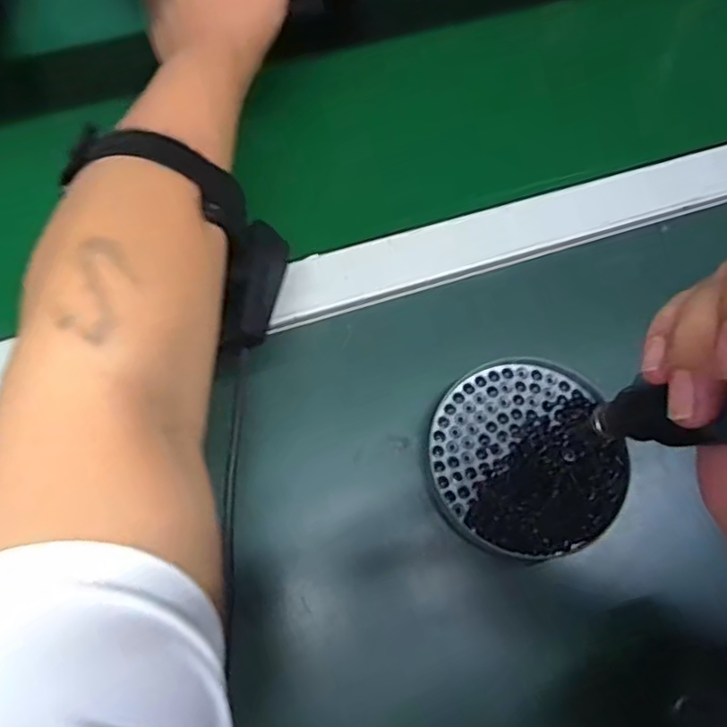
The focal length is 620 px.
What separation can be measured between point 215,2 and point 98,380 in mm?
258

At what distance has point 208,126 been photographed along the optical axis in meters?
0.30

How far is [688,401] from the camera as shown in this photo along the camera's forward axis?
0.17 m

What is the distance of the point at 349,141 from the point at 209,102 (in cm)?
81.7

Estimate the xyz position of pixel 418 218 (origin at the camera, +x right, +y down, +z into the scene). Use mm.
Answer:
(99, -260, 1117)

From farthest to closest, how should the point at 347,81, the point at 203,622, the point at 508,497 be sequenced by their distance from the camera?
the point at 347,81, the point at 508,497, the point at 203,622

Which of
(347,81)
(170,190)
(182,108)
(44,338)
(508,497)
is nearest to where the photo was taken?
(44,338)

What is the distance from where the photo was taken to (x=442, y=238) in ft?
1.40

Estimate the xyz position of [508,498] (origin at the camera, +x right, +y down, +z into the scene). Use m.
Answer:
(0.083, 0.077, 0.354)

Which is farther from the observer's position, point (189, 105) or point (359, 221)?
point (359, 221)

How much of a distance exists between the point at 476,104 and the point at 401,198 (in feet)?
0.68

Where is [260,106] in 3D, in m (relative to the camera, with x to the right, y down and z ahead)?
(-0.177, -0.444, 1.076)

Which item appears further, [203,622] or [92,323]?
[92,323]

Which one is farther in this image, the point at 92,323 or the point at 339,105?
the point at 339,105

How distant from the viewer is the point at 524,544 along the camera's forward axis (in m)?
0.34

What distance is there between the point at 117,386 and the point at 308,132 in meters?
0.98

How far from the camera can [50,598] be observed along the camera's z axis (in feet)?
0.52

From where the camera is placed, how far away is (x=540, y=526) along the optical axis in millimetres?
348

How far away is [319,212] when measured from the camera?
115.5 cm

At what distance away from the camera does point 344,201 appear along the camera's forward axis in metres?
1.14

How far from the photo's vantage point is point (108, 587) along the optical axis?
16.6cm

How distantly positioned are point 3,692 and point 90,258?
135mm

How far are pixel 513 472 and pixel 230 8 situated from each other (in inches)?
12.20
